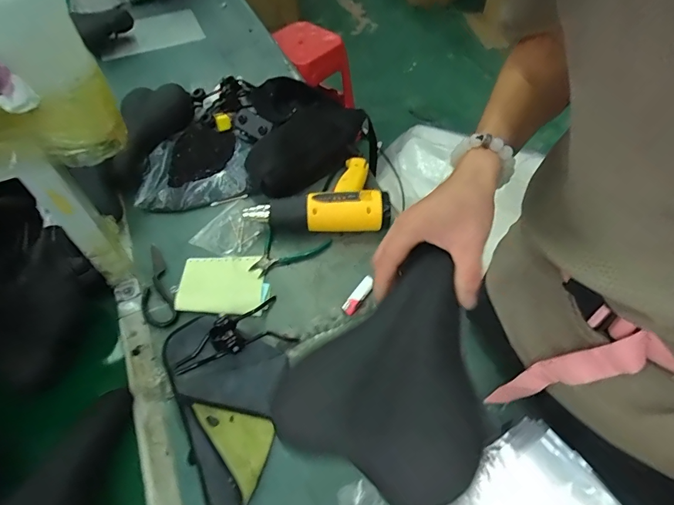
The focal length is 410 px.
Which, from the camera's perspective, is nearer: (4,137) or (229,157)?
(4,137)

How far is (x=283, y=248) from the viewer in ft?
2.471

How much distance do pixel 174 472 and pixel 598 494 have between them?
0.495 meters

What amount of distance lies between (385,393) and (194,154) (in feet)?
2.423

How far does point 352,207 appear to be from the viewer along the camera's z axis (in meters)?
0.726

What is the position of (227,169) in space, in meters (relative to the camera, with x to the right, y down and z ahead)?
(-0.225, -0.170, 0.850)

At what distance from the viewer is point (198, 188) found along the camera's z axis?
32.36 inches

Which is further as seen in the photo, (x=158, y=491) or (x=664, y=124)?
(x=158, y=491)

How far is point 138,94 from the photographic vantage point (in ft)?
2.998

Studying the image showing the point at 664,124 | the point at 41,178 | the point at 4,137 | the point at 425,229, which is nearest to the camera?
the point at 664,124

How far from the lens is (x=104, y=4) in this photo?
1.688 meters

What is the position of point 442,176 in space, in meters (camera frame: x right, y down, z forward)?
(0.348, -0.250, 1.357)

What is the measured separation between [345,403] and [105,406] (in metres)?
0.413

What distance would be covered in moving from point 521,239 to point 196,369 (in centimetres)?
47.8

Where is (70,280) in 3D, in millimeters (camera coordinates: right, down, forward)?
(-429, 45, 664)

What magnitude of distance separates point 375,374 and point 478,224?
0.496 feet

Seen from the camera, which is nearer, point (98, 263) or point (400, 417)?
point (400, 417)

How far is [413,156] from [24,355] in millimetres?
1172

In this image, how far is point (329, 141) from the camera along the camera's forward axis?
862mm

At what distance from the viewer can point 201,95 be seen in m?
0.988

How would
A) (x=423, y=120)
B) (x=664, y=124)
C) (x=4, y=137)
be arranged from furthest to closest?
(x=423, y=120) → (x=4, y=137) → (x=664, y=124)

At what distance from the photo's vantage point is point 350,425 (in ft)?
0.966

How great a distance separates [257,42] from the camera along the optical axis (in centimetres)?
135.3
